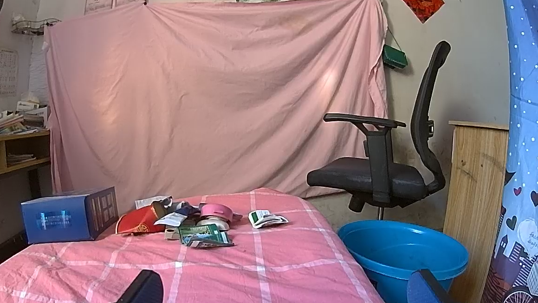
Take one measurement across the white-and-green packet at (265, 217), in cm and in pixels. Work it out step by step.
True size ≈ 5.4 cm
Edges: (249, 221), (280, 215)
Size in pixels = √((280 - 249)² + (221 - 215)²) = 32 px
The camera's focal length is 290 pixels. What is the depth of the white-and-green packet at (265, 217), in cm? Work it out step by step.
Distance = focal length · true size / size in pixels = 290 · 5.4 / 32 = 48.9 cm
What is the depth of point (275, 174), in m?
1.435
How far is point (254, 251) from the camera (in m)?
0.377
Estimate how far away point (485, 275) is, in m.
0.692
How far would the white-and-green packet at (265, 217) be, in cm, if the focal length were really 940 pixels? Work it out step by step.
Distance = focal length · true size / size in pixels = 940 · 5.4 / 32 = 158.6 cm
